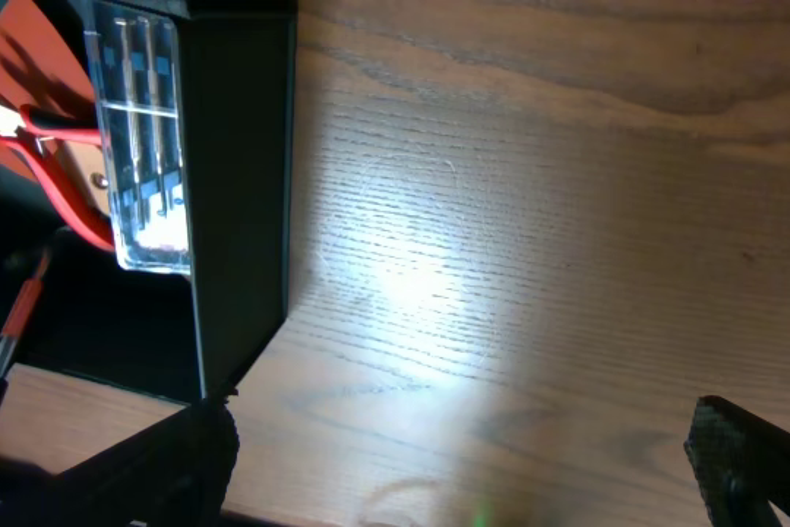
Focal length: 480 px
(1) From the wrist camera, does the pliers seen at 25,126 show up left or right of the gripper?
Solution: left
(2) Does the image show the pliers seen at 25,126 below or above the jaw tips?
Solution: above
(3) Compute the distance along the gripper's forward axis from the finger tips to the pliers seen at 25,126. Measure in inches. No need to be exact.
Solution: 6 inches
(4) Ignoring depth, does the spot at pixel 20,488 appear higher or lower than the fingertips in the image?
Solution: lower
